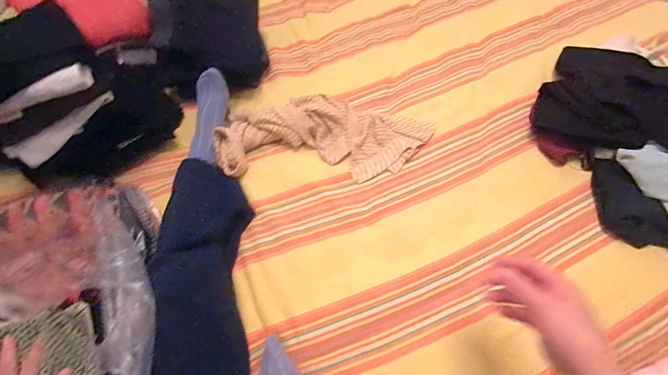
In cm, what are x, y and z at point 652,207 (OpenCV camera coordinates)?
(55.5, 3.5, 51.5)

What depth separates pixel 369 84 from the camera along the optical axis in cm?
75.5

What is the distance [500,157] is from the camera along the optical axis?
637 millimetres

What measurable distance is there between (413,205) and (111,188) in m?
0.576

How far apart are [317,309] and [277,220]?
187 millimetres

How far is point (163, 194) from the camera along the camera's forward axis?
2.081 ft

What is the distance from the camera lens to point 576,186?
0.596 metres

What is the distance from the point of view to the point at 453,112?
0.698 meters

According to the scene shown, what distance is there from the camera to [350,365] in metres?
0.488

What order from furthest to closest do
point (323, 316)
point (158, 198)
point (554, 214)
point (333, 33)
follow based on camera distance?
point (333, 33), point (158, 198), point (554, 214), point (323, 316)

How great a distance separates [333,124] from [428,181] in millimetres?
239

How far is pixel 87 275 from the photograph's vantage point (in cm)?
41.2

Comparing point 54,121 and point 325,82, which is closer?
point 54,121

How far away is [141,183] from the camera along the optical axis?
0.644m

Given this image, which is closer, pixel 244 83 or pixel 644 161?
pixel 644 161

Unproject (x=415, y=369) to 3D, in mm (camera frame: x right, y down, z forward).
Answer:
(131, 291, 473)

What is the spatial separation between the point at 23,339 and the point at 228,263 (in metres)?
0.299

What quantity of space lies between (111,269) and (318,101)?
49.0 cm

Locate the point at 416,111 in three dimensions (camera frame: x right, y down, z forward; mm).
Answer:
(197, -182, 707)

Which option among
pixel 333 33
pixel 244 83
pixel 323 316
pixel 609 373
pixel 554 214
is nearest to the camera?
pixel 609 373

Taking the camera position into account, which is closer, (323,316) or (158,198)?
(323,316)

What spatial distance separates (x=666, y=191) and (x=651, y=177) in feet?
0.101

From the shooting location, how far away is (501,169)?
627 millimetres
